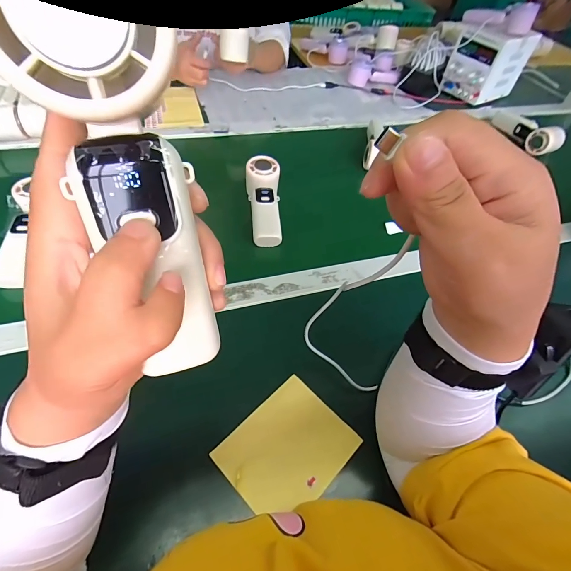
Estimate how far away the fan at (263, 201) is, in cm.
53.5
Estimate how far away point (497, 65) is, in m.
0.87
